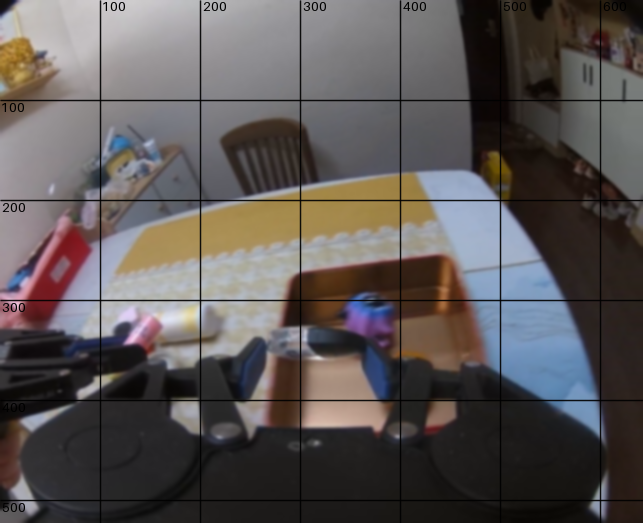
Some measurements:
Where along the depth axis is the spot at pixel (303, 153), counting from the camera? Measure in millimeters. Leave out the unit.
1020
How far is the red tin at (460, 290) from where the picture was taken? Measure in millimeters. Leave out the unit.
271
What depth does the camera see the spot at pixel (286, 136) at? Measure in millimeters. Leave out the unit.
1029
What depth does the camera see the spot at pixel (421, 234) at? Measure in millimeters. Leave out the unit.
418
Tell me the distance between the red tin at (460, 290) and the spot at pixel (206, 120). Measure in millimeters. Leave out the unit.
1238
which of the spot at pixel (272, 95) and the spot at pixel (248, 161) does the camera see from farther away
spot at pixel (248, 161)
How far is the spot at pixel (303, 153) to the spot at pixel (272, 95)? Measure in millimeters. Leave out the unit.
308
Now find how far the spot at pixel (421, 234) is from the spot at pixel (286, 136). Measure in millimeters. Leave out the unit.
805
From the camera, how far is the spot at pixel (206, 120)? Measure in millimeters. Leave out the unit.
1109
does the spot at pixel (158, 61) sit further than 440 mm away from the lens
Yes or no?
Yes.
